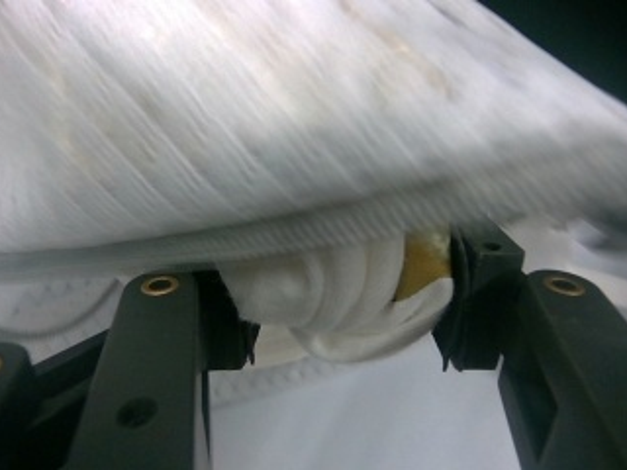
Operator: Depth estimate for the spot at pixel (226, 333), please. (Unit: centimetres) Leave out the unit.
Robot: 8.4
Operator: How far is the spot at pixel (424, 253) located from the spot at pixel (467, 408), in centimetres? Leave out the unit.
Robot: 13.0
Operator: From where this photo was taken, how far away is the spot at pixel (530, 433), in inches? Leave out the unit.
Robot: 2.6
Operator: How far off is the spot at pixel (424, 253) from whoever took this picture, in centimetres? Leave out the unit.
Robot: 8.1
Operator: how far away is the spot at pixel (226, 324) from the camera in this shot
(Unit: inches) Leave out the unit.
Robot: 3.3
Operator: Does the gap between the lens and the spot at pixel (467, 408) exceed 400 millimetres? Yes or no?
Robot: No
